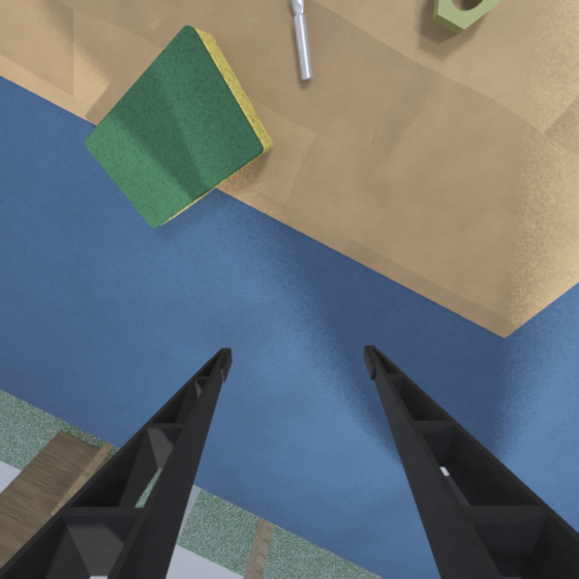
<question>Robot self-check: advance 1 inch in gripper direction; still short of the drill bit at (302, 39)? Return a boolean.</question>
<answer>true</answer>
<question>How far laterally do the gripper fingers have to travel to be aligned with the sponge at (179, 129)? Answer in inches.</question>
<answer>2.9 inches left</answer>
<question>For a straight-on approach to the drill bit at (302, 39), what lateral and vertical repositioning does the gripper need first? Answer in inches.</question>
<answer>0.1 inches right, then 6.0 inches up</answer>
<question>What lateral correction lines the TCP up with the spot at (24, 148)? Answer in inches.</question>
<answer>9.1 inches left</answer>
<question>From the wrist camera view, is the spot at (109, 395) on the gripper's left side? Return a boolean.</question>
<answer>true</answer>
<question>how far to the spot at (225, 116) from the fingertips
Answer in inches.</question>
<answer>approx. 5.6 inches</answer>
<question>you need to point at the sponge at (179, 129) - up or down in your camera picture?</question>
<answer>up</answer>
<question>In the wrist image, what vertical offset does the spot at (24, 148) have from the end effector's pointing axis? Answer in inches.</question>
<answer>4.1 inches up</answer>
